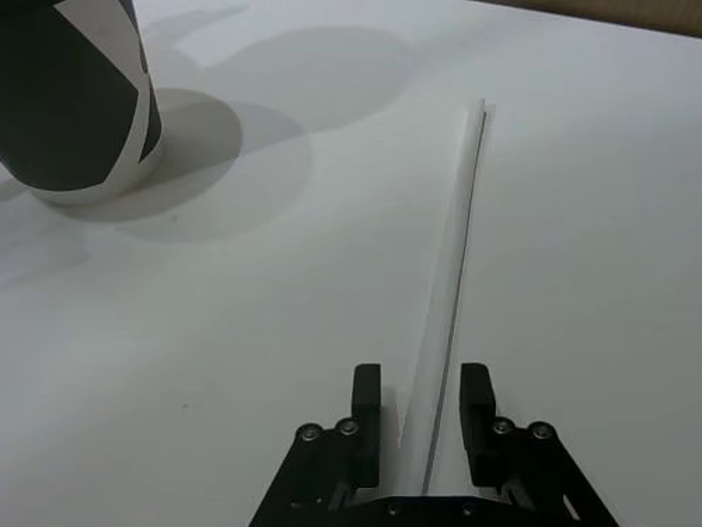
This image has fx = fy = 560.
**Question:** From the camera's point of view, which is nearer: the spot at pixel (428, 276) or the spot at pixel (534, 103)?
**Answer:** Going with the spot at pixel (428, 276).

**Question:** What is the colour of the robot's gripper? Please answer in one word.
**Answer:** Black

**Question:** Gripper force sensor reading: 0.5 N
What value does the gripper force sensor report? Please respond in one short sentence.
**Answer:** The gripper force sensor reports 0.5 N.

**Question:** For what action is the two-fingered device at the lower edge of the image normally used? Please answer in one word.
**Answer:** Grasping

**Question:** What is the depth value of the straw near (451, 255)?
**Answer:** The camera is 22.0 cm from the straw near (451, 255).

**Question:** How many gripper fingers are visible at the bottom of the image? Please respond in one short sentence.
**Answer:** There are two gripper fingers visible.

